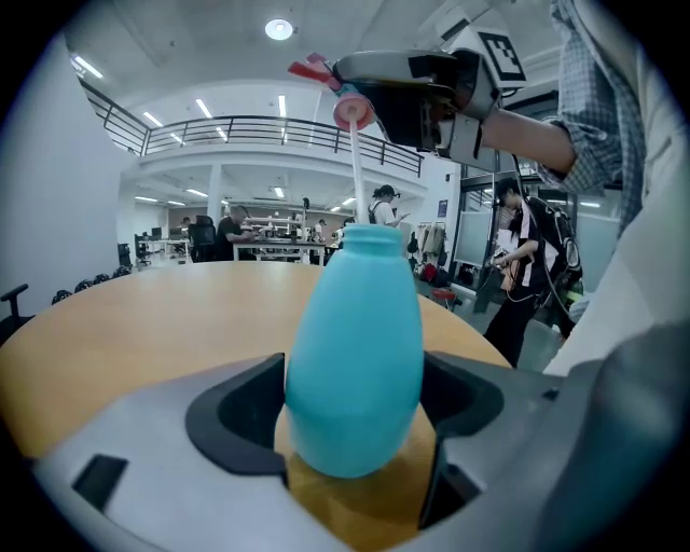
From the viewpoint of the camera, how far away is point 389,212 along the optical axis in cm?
164.2

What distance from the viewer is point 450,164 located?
114.99 inches

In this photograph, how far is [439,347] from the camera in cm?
20.3

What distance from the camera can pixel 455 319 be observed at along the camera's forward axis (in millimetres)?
289

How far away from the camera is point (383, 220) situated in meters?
1.644

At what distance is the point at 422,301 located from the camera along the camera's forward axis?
389 millimetres
